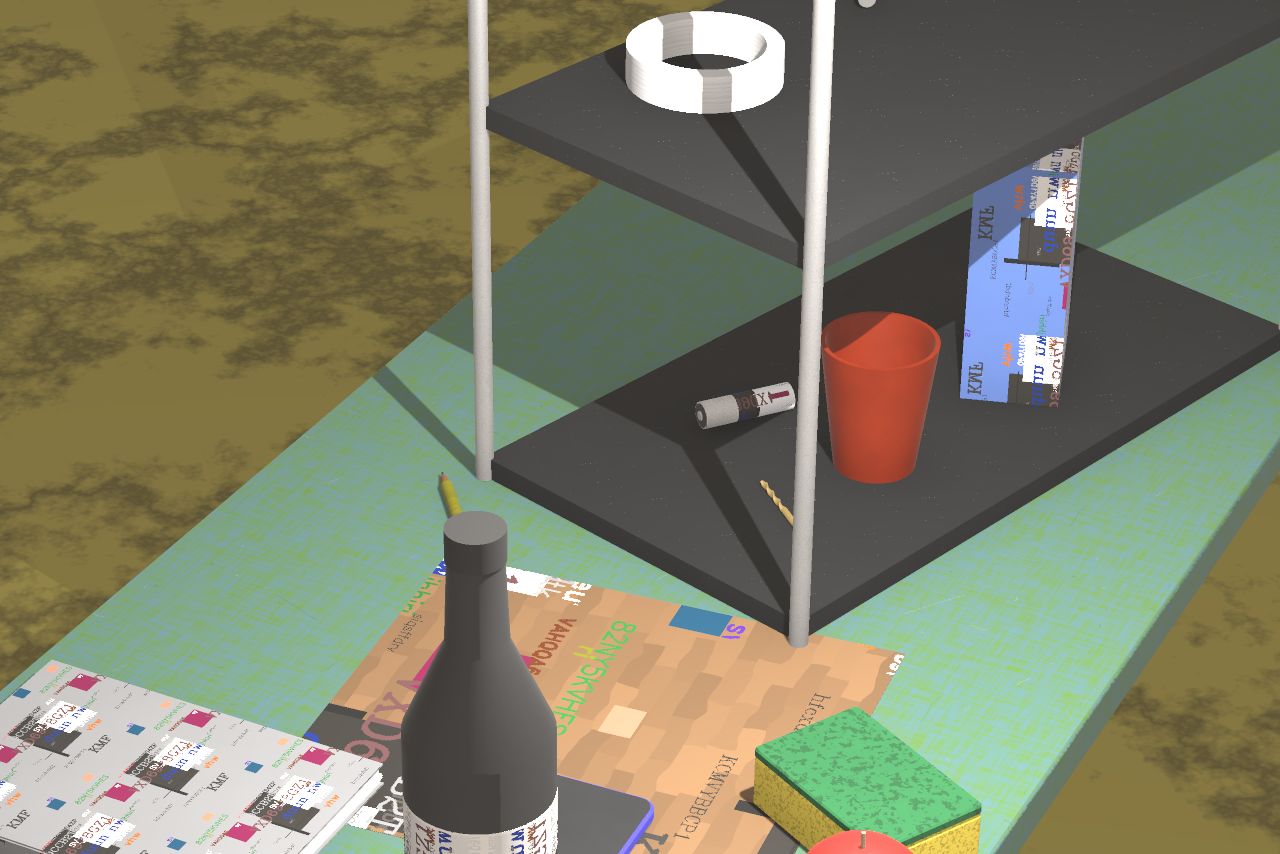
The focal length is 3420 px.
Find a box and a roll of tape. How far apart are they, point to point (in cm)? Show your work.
Box: pixel (1021, 282), depth ≈ 222.6 cm
Roll of tape: pixel (699, 83), depth ≈ 206.2 cm
Gap in the image plane ≈ 24.1 cm
Depth gap = 222.6 − 206.2 = 16.4 cm
Straight-line distance = √(gap in the image plane² + depth gap²) = √(24.1² + 16.4²) = 29.2 cm
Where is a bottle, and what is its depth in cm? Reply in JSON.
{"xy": [478, 718], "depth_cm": 162.5}
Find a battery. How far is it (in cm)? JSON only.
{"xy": [745, 405], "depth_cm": 224.0}
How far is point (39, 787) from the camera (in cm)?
190.1
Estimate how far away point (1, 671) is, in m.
3.433
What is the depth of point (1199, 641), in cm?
350.0
